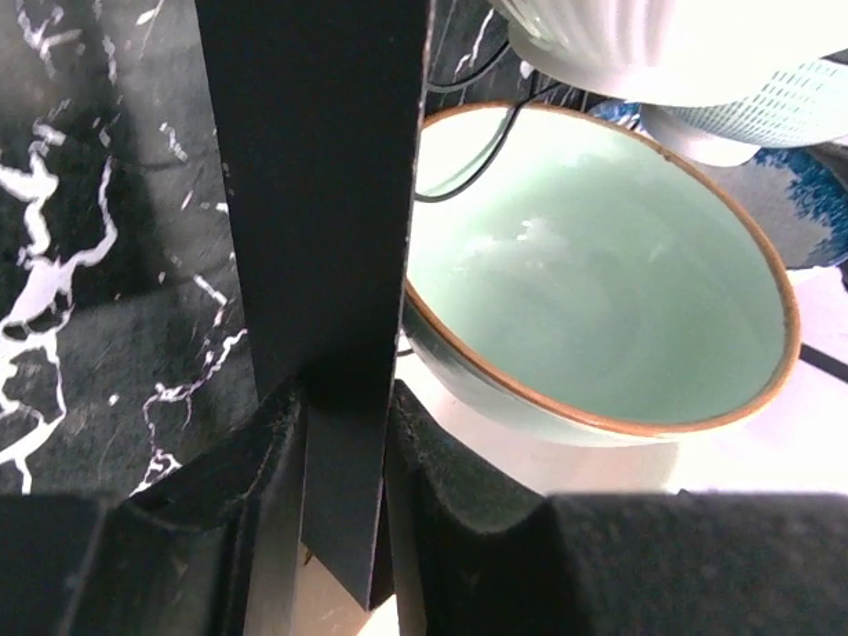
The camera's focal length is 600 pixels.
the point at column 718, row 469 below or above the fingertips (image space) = below
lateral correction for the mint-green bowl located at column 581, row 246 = right
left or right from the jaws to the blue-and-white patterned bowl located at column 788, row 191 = right
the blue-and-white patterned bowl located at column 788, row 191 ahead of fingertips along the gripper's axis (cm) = 23.0
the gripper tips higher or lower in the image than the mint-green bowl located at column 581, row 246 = lower
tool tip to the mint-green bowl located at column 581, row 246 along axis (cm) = 9.2
